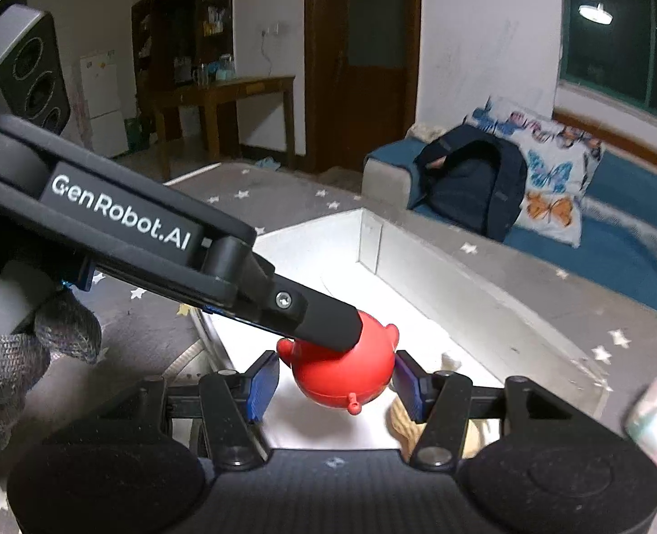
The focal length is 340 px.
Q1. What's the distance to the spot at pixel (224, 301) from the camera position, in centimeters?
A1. 7.3

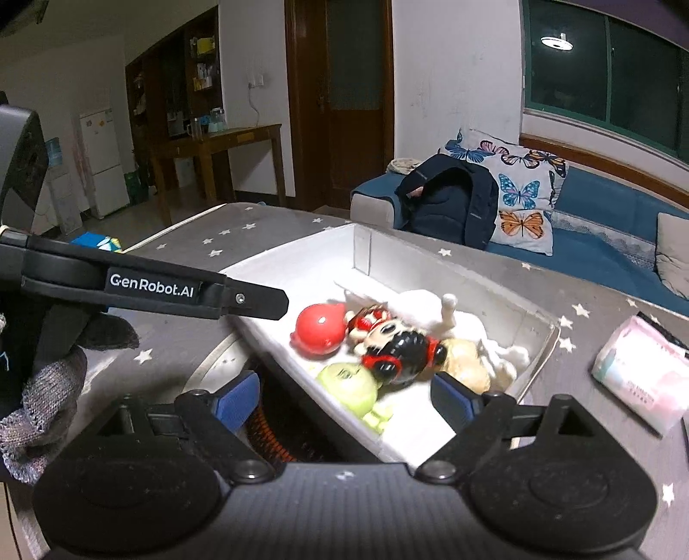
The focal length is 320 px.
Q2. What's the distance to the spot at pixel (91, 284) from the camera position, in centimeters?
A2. 8.4

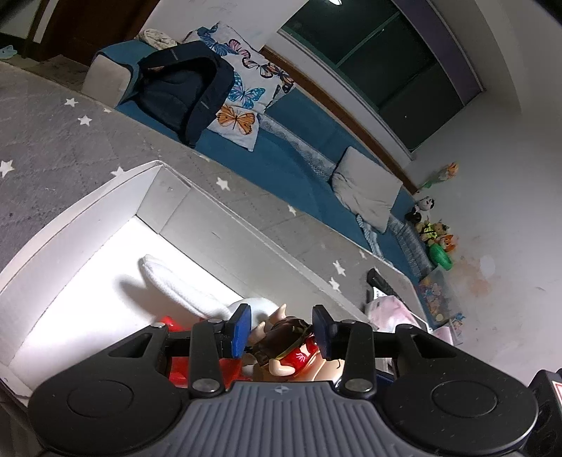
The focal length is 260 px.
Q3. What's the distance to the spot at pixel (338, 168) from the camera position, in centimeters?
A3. 182.4

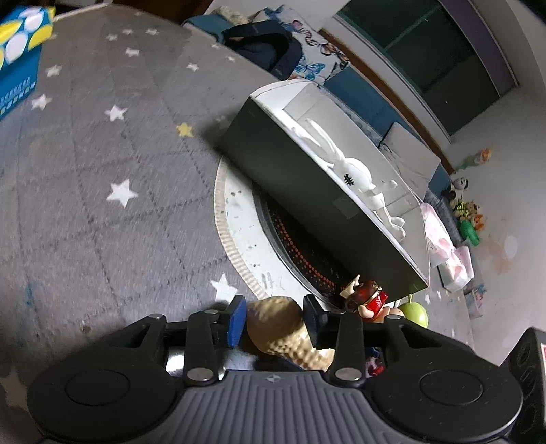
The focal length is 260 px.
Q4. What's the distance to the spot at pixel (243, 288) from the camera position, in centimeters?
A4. 19.2

